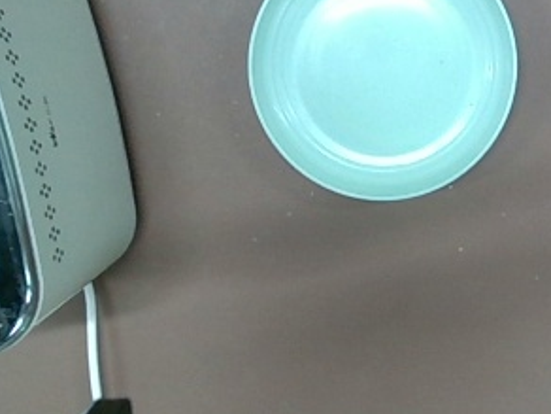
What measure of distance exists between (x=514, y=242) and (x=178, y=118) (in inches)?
11.18

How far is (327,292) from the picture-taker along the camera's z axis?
0.605 m

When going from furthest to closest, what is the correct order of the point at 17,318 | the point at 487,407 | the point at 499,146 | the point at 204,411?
the point at 204,411 → the point at 487,407 → the point at 499,146 → the point at 17,318

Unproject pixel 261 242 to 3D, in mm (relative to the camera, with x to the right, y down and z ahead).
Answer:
(-9, 28, 604)

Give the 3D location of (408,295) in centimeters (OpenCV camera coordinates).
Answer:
(10.9, 7.2, 59.5)

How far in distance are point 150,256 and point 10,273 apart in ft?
0.615

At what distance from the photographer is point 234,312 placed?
622 mm

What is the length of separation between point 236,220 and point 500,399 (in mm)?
265

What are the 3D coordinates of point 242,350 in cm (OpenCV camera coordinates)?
(-2.5, 11.7, 62.9)

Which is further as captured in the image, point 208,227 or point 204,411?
point 204,411

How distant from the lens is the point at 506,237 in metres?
0.570

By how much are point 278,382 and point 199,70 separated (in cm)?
26.4

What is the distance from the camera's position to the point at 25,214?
1.439 ft

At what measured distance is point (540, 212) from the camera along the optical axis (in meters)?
0.561

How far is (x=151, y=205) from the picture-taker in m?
0.610

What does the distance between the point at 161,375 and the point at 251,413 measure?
82 millimetres

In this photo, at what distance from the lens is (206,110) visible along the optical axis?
58.5cm

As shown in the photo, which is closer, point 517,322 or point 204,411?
point 517,322

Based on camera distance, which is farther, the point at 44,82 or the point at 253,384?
the point at 253,384

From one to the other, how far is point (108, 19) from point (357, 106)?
0.203 metres

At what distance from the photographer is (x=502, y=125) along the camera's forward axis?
541 millimetres

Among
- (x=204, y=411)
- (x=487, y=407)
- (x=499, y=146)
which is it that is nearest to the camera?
(x=499, y=146)

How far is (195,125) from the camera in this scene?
0.589 meters
